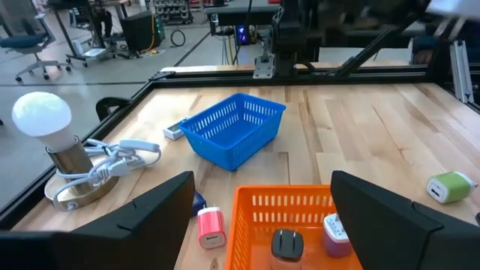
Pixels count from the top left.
Vertically, in the tool's frame, how far is it from the tool tip's line to the orange tray @ [258, 199] (millimeters)? A rough figure will do.
down: 100

How much reach is still needed along the approach axis to get level with the orange tray @ [258, 199] (millimeters)? A rough figure will do. Digits only.
132

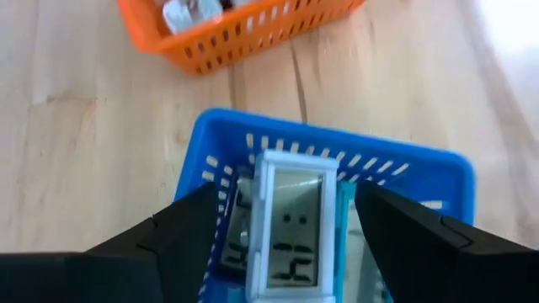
Vertically, in the tool's frame, how far is it from the tool tip's line to the white digital clock @ [290, 236] (millimeters)? A rough figure will do.
down: 21

How much reach is still needed along the approach axis to get level with the blue basket @ [218, 134] (millimeters)? A rough figure will do. Digits only.
25

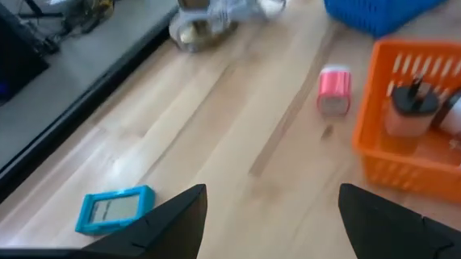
Vertically, in the tool's frame, how far is it from the tool tip's line to the black plug @ [409, 99] (millimeters)? A rough figure will do.
up: 23

How much reach is still needed along the approach axis to get level with the black plug @ [409, 99] (millimeters)? A rough figure will do. Digits only.
100

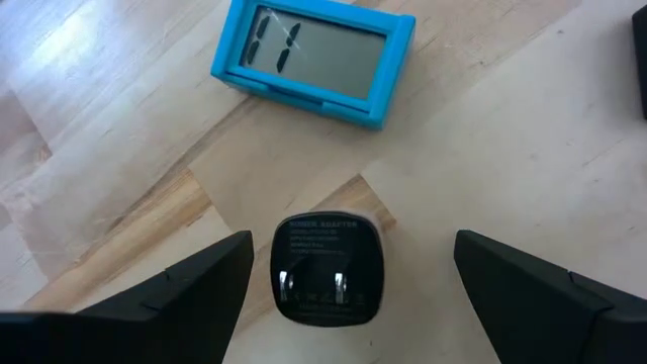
Vertically, in the tool's frame, how far is it from the tool tip's line to the blue clock (millimeters)? A rough figure will do.
up: 60

How much reach is still needed along the approach axis to get level with the blue clock (millimeters)? A rough figure will do. Digits only.
16

